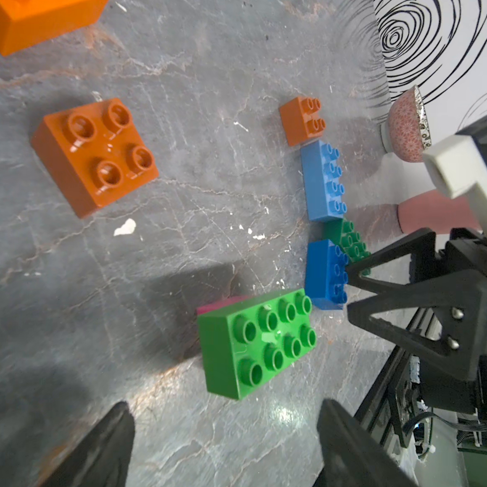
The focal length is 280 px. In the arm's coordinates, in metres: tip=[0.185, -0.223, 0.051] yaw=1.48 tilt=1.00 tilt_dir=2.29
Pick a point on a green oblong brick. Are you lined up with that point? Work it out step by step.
Green oblong brick: at (254, 342)
Going straight down, the gripper lands at: (151, 386)
Error right in the image ≈ 0.024 m
Error up in the image ≈ 0.017 m
Image right, in the arm's axes = (cos(yaw), sin(yaw)) = (cos(1.48), sin(1.48)) = (0.091, 0.996)
Image up, in the arm's axes = (-sin(yaw), cos(yaw)) = (-0.996, 0.091)
Move = error right × image right + error up × image up = 0.024 × (0.091, 0.996) + 0.017 × (-0.996, 0.091) = (-0.015, 0.025) m
Target = tip + move = (0.185, -0.223) + (-0.015, 0.025) = (0.170, -0.198) m
Length of the move = √((-0.015)² + 0.025²) = 0.029 m
Lined up (within 0.02 m)? 0.029 ≥ 0.02, so no
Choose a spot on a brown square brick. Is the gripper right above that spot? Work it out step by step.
Brown square brick: at (95, 156)
Going straight down, the gripper lands at: (151, 386)
Error right in the image ≈ -0.039 m
Error up in the image ≈ 0.082 m
Image right, in the arm's axes = (cos(yaw), sin(yaw)) = (cos(1.48), sin(1.48)) = (0.091, 0.996)
Image up, in the arm's axes = (-sin(yaw), cos(yaw)) = (-0.996, 0.091)
Move = error right × image right + error up × image up = -0.039 × (0.091, 0.996) + 0.082 × (-0.996, 0.091) = (-0.085, -0.031) m
Target = tip + move = (0.185, -0.223) + (-0.085, -0.031) = (0.100, -0.254) m
Length of the move = √((-0.085)² + (-0.031)²) = 0.090 m
Lined up (within 0.02 m)? 0.090 ≥ 0.02, so no
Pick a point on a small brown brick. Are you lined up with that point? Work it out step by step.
Small brown brick: at (302, 119)
Going straight down, the gripper lands at: (151, 386)
Error right in the image ≈ 0.120 m
Error up in the image ≈ 0.173 m
Image right, in the arm's axes = (cos(yaw), sin(yaw)) = (cos(1.48), sin(1.48)) = (0.091, 0.996)
Image up, in the arm's axes = (-sin(yaw), cos(yaw)) = (-0.996, 0.091)
Move = error right × image right + error up × image up = 0.120 × (0.091, 0.996) + 0.173 × (-0.996, 0.091) = (-0.161, 0.135) m
Target = tip + move = (0.185, -0.223) + (-0.161, 0.135) = (0.024, -0.088) m
Length of the move = √((-0.161)² + 0.135²) = 0.210 m
Lined up (within 0.02 m)? 0.210 ≥ 0.02, so no
